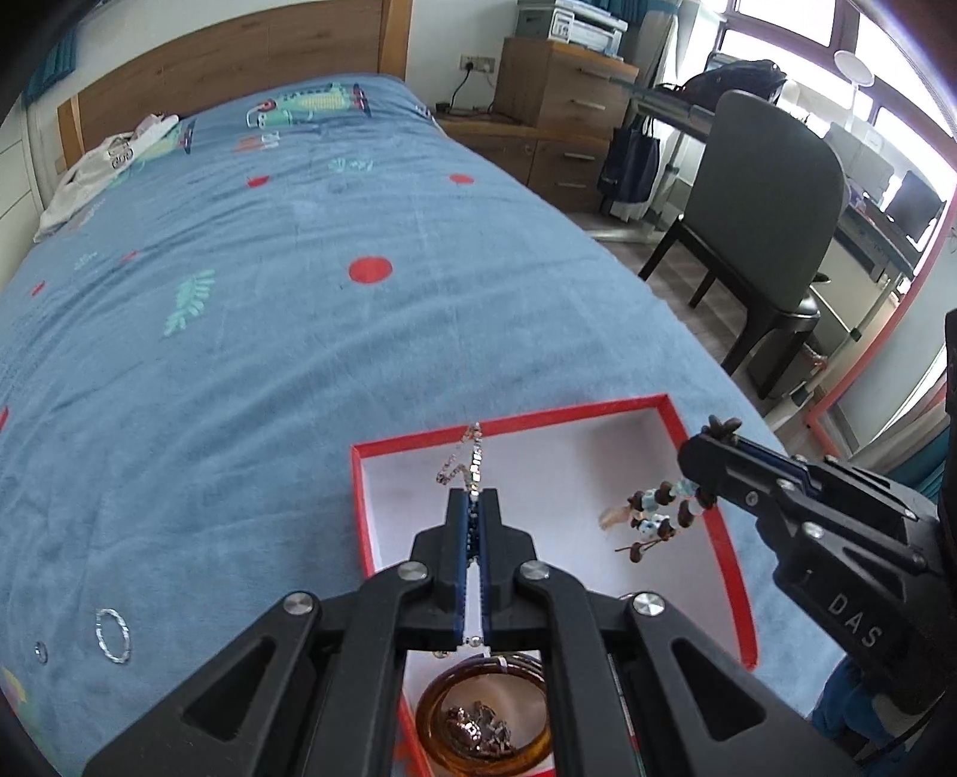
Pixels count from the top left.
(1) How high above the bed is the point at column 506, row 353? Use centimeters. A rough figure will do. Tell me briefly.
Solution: Its height is 0 cm.
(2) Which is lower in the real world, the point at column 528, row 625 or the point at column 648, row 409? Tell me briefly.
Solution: The point at column 648, row 409 is lower.
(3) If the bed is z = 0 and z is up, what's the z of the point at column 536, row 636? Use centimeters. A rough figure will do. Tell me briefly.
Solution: It's 13 cm up.
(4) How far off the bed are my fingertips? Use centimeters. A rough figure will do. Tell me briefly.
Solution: The drop is 8 cm.
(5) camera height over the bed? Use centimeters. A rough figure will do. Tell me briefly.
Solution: It's 21 cm up.
